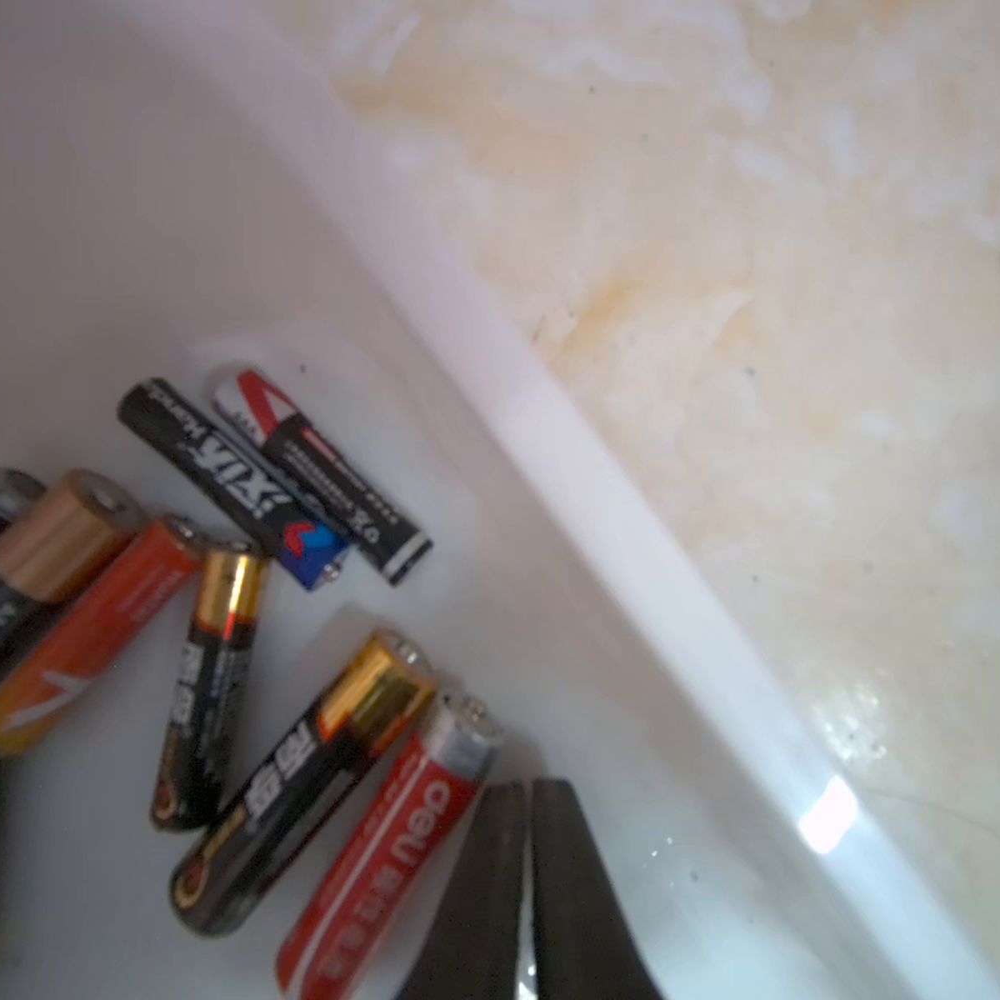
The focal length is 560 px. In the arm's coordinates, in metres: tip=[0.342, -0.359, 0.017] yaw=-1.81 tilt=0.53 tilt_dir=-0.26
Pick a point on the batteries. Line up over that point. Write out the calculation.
Batteries: at (226, 683)
Spot straight below the gripper: (520, 810)
Error right in the image ~ -0.048 m
Error up in the image ~ 0.021 m
Image right, in the arm's axes = (cos(yaw), sin(yaw)) = (cos(-1.81), sin(-1.81)) = (-0.237, -0.972)
Image up, in the arm's axes = (-sin(yaw), cos(yaw)) = (0.972, -0.237)
Move = error right * image right + error up * image up = -0.048 * (-0.237, -0.972) + 0.021 * (0.972, -0.237) = (0.032, 0.042) m
Goal = tip + move = (0.342, -0.359) + (0.032, 0.042) = (0.374, -0.317) m
Distance to move = sqrt(0.032**2 + 0.042**2) = 0.053 m
Lined up before the move (within 0.02 m)? 0.053 >= 0.02, so no
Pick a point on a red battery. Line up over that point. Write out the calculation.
Red battery: at (398, 840)
Spot straight below the gripper: (520, 810)
Error right in the image ~ -0.019 m
Error up in the image ~ -0.001 m
Image right, in the arm's axes = (cos(yaw), sin(yaw)) = (cos(-1.81), sin(-1.81)) = (-0.237, -0.972)
Image up, in the arm's axes = (-sin(yaw), cos(yaw)) = (0.972, -0.237)
Move = error right * image right + error up * image up = -0.019 * (-0.237, -0.972) + (-0.001) * (0.972, -0.237) = (0.004, 0.019) m
Goal = tip + move = (0.342, -0.359) + (0.004, 0.019) = (0.346, -0.340) m
Distance to move = sqrt(0.004**2 + 0.019**2) = 0.019 m
Lined up before the move (within 0.02 m)? 0.019 < 0.02, so yes
